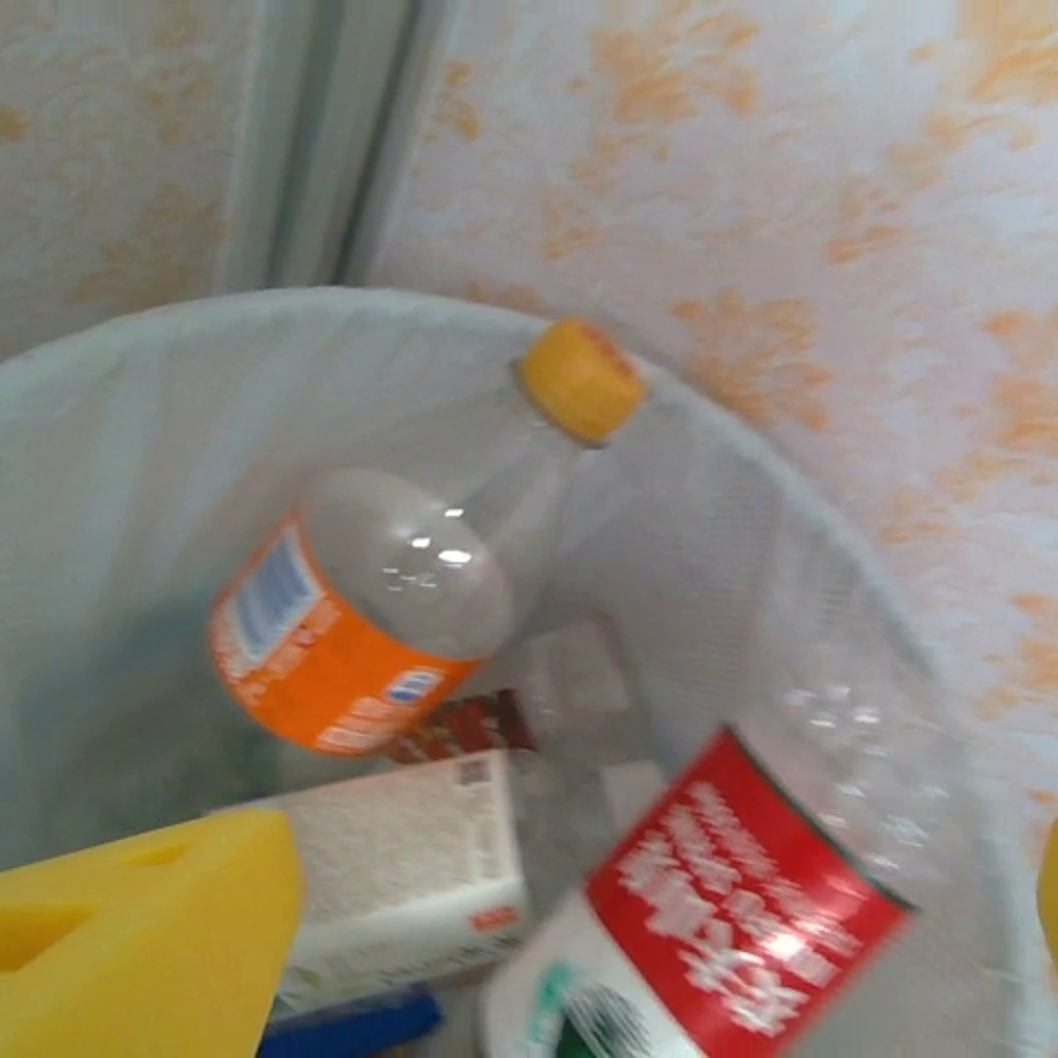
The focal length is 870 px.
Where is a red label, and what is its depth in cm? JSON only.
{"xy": [735, 904], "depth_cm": 18.0}
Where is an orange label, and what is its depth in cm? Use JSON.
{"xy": [327, 682], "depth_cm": 22.7}
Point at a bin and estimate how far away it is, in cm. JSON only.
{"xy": [142, 446], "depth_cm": 19.6}
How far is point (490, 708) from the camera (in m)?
0.27
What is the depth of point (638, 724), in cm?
29.4
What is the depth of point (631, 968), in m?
0.18
